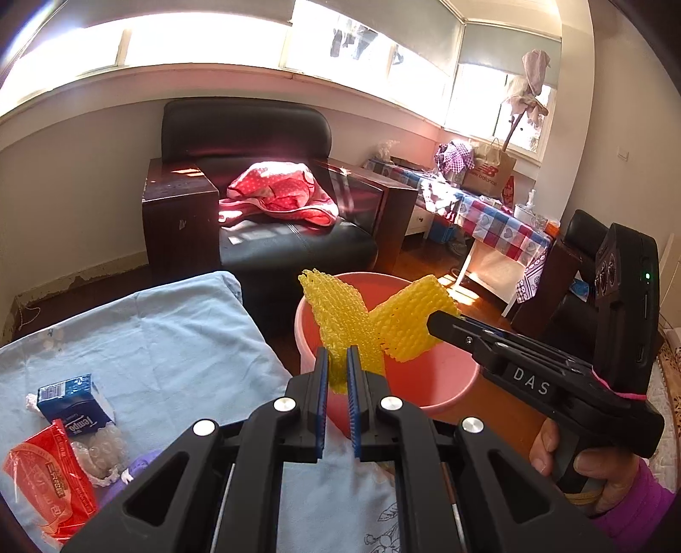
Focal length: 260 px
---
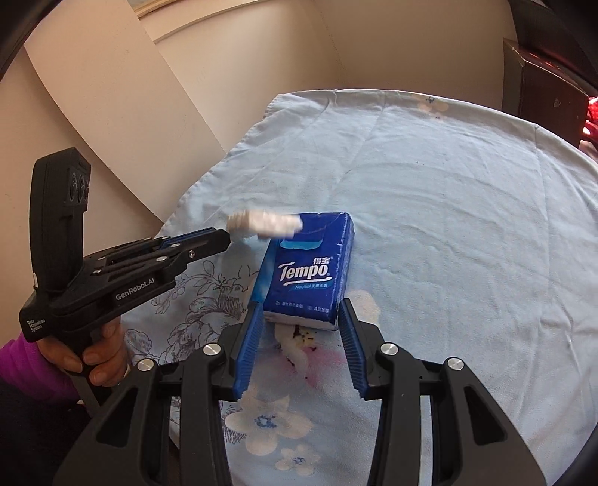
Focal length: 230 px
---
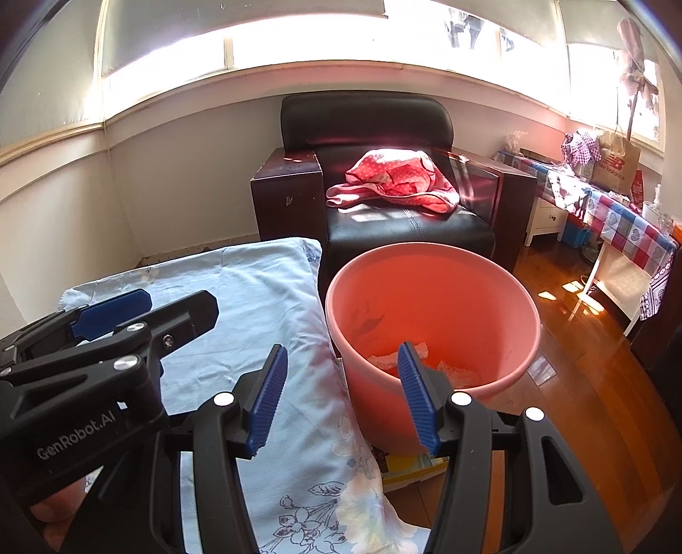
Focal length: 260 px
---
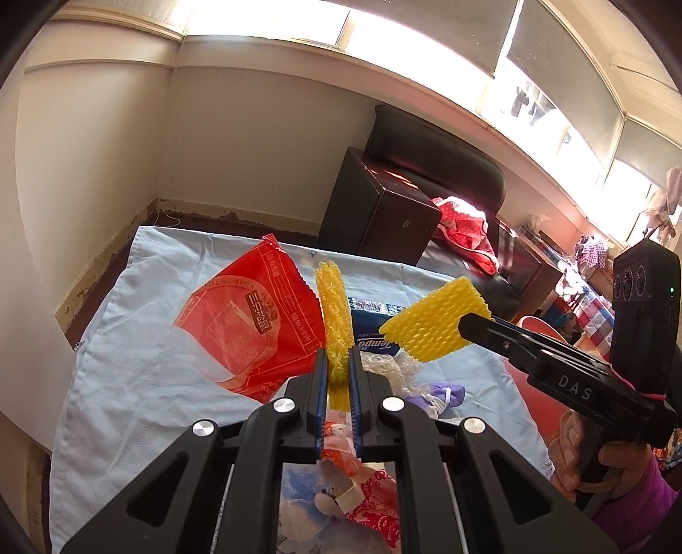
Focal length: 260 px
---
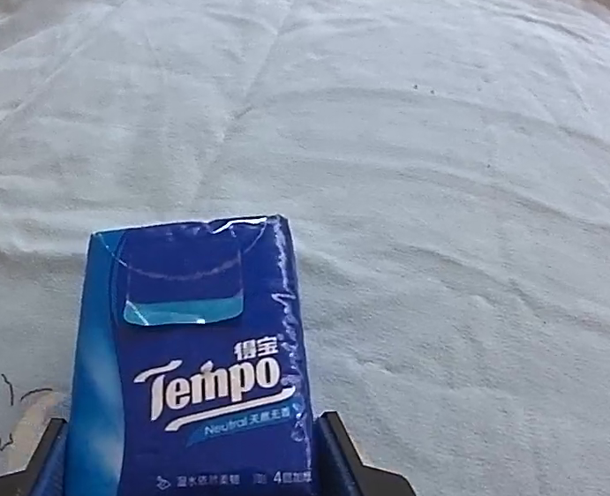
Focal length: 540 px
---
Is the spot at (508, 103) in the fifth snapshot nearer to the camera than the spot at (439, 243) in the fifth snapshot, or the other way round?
spot at (439, 243) in the fifth snapshot
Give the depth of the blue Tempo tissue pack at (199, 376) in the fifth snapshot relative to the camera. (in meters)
0.110
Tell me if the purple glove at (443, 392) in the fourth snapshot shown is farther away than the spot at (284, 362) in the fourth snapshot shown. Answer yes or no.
Yes
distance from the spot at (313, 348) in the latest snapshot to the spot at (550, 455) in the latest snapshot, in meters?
0.072
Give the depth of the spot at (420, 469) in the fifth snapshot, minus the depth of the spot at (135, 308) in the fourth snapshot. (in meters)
-0.081
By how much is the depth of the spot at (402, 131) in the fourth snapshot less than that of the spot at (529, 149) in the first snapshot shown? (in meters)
0.434
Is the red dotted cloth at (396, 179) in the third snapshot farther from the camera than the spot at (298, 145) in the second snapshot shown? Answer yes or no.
Yes
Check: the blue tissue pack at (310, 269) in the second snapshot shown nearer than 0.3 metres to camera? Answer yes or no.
Yes
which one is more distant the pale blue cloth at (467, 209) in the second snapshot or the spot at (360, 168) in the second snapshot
spot at (360, 168) in the second snapshot
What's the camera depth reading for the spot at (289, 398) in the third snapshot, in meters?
0.201
